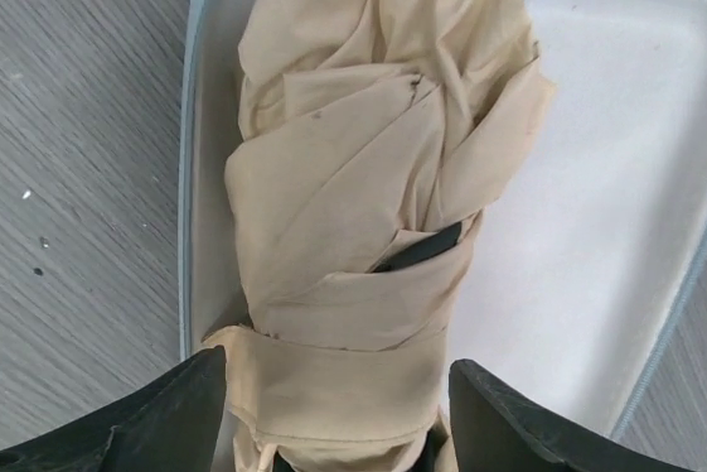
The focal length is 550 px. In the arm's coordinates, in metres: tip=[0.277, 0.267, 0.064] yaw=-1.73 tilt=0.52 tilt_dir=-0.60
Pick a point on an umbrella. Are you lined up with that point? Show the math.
Umbrella: pixel (396, 91)
Spot straight below the gripper: (334, 366)
Offset right in the picture ≈ 0.011 m
Offset up in the picture ≈ 0.071 m
Picture right, in the arm's axes = (cos(yaw), sin(yaw)) = (cos(-1.73), sin(-1.73)) = (-0.159, -0.987)
Picture up, in the arm's axes = (-sin(yaw), cos(yaw)) = (0.987, -0.159)
Move = offset right · picture right + offset up · picture up = 0.011 · (-0.159, -0.987) + 0.071 · (0.987, -0.159) = (0.068, -0.022) m
Goal = tip + move = (0.277, 0.267) + (0.068, -0.022) = (0.345, 0.245) m
Distance to move = √(0.068² + (-0.022)²) = 0.071 m
Lined up (within 0.02 m)? 0.071 ≥ 0.02, so no
